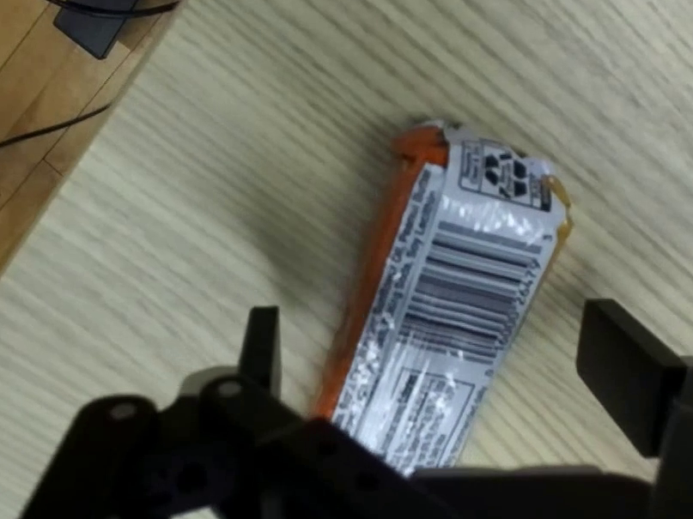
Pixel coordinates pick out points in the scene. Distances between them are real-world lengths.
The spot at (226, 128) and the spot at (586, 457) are 5.7 inches apart.
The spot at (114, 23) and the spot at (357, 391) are 29.7 inches apart.
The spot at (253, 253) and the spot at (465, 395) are 2.6 inches apart.
